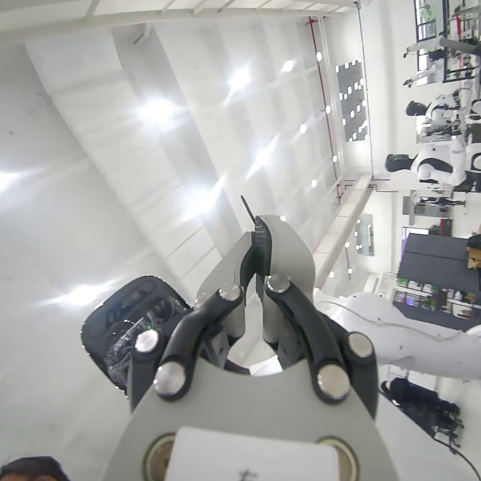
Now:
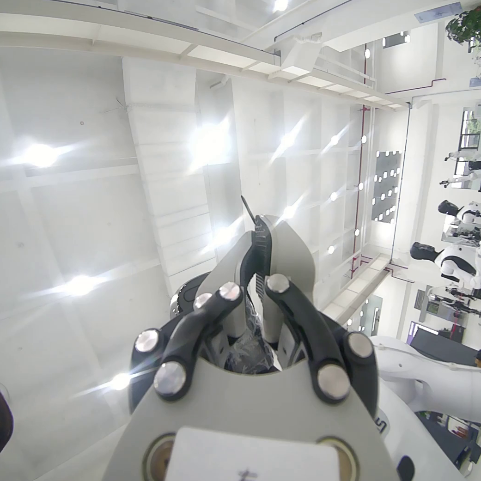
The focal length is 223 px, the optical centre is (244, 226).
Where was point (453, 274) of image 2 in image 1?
[431, 176]
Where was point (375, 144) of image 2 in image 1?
[332, 59]
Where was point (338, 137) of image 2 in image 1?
[292, 61]
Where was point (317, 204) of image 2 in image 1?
[288, 141]
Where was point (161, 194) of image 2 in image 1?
[124, 181]
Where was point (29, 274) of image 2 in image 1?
[26, 303]
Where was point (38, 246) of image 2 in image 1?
[23, 274]
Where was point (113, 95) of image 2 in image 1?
[31, 90]
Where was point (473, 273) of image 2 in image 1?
[450, 170]
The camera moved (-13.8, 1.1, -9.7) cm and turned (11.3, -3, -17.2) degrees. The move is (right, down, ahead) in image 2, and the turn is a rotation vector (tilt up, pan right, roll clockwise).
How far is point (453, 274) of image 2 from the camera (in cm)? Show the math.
Match in image 1: (431, 176)
Lens distortion: too large to triangulate
Depth by eye ≈ 199.7 cm
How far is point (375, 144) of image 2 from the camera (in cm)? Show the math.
Match in image 1: (332, 59)
Lens distortion: too large to triangulate
Depth by eye ≈ 1029.2 cm
